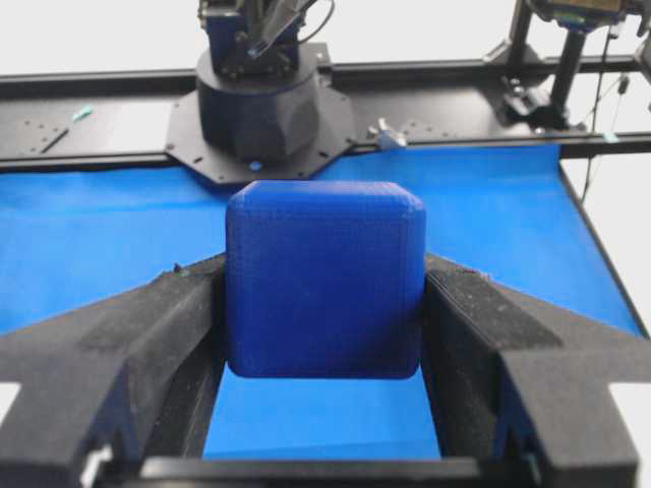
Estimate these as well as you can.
the black rail near (93, 92) depth estimate (cm): 76.6
the surface at (597, 432) or the surface at (383, 252) farther away: surface at (383, 252)
distance from camera to the surface at (58, 302) (cm): 54.4
farther object (the surface at (72, 222) | the block near (323, 280)): surface at (72, 222)
the surface at (427, 61) depth (from camera) (cm): 79.1
farther from camera (the surface at (193, 328) vs the surface at (126, 198)): surface at (126, 198)
